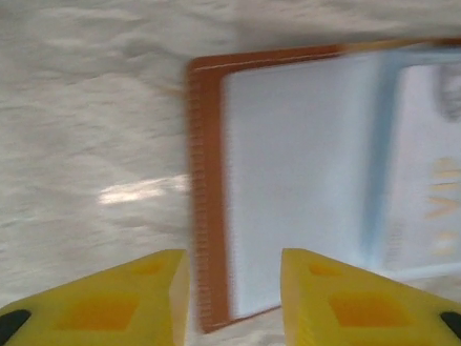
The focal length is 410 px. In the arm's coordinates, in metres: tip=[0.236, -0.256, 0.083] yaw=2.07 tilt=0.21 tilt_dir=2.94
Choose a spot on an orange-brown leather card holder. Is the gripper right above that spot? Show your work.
Orange-brown leather card holder: at (206, 73)
Spot straight below the gripper: (210, 159)
Offset right in the image ~ 0.000 m
Offset up in the image ~ 0.033 m
Image right, in the arm's axes = (cos(yaw), sin(yaw)) = (cos(2.07), sin(2.07)) = (-0.479, 0.878)
Image up, in the arm's axes = (-sin(yaw), cos(yaw)) = (-0.878, -0.479)
Move = offset right * image right + offset up * image up = 0.000 * (-0.479, 0.878) + 0.033 * (-0.878, -0.479) = (-0.029, -0.016) m
Goal = tip + move = (0.236, -0.256) + (-0.029, -0.016) = (0.207, -0.272) m
Length of the move = sqrt((-0.029)**2 + (-0.016)**2) = 0.033 m
Lined up (within 0.02 m)? 0.033 >= 0.02, so no
